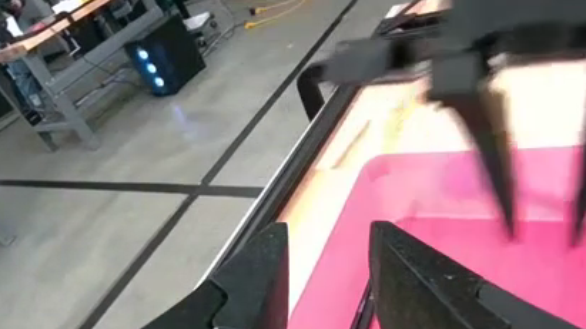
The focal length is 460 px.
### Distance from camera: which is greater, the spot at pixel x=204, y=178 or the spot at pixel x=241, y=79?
the spot at pixel x=241, y=79

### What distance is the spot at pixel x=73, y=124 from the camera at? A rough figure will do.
3.4 meters

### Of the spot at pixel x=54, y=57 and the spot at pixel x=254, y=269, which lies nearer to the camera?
the spot at pixel x=254, y=269

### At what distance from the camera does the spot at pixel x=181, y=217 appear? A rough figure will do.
2.3 meters

